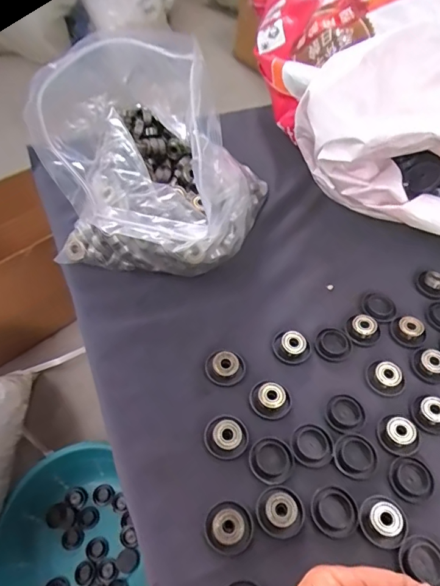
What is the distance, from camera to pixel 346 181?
1.430 ft

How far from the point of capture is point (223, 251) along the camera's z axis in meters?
0.384

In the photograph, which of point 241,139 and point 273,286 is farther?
point 241,139

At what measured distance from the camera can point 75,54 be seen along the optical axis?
0.368 m

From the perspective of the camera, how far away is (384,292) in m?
0.447

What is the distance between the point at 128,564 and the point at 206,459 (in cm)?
47.6

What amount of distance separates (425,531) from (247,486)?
13.0 cm

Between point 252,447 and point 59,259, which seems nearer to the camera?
point 252,447

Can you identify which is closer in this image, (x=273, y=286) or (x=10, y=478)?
(x=273, y=286)

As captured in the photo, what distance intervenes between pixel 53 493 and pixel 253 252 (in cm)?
55.9

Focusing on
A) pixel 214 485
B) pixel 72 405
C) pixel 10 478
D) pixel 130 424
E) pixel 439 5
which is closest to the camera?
pixel 214 485

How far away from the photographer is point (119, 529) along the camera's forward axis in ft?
2.372

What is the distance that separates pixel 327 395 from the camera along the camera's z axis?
37.5 centimetres

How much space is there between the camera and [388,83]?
398mm

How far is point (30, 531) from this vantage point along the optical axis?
2.256 feet

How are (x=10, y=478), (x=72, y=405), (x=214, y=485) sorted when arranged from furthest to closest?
(x=72, y=405) > (x=10, y=478) > (x=214, y=485)

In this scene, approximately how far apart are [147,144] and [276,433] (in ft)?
1.050

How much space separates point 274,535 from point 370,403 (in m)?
0.133

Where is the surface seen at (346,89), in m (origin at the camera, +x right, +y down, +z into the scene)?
(0.111, -0.180, 0.395)

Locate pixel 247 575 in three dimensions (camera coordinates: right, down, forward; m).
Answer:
(0.018, 0.186, 0.295)

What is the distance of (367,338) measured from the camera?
0.410 meters

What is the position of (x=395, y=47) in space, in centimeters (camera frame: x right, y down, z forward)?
(15.6, -21.7, 39.7)

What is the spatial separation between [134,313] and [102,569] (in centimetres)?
50.1
